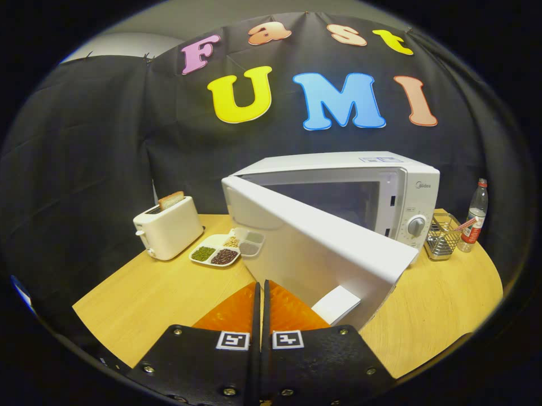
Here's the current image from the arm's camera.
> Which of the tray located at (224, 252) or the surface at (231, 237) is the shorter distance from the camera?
the tray located at (224, 252)
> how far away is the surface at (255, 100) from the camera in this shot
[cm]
about 66.9 centimetres
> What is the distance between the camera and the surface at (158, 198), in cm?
about 90.9 centimetres
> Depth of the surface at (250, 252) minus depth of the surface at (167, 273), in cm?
about -10.8 centimetres
